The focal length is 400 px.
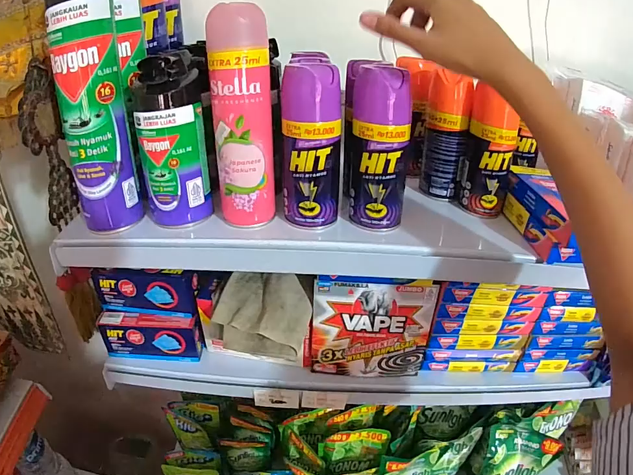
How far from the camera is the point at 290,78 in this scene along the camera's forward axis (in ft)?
1.062

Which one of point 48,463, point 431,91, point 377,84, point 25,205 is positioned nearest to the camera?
point 377,84

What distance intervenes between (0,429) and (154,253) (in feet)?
1.331

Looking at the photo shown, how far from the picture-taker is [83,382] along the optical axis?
1070 millimetres

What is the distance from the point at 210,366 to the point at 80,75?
371 millimetres

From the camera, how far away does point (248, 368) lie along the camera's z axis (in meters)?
0.472

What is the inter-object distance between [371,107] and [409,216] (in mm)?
132

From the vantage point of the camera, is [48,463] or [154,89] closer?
[154,89]

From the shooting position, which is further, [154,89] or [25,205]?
[25,205]

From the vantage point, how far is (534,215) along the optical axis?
0.366 metres

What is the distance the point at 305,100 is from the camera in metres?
0.323

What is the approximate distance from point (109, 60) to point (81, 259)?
20.3 centimetres

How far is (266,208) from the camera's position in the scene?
1.253 feet

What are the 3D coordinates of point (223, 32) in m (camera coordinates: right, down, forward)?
(-0.071, -0.175, 0.297)

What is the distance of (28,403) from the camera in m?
0.447

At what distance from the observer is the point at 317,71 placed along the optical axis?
320 millimetres

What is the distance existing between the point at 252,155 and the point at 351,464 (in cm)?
53.7

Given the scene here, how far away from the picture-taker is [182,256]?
1.183ft

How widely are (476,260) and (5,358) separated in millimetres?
622

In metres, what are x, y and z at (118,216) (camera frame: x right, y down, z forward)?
(-0.199, -0.026, 0.371)

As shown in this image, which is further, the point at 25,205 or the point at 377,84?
the point at 25,205

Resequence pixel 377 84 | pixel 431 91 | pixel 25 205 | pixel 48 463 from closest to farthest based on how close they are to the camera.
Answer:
pixel 377 84 → pixel 431 91 → pixel 48 463 → pixel 25 205

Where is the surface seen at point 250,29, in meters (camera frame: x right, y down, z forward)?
(-0.049, -0.177, 0.301)
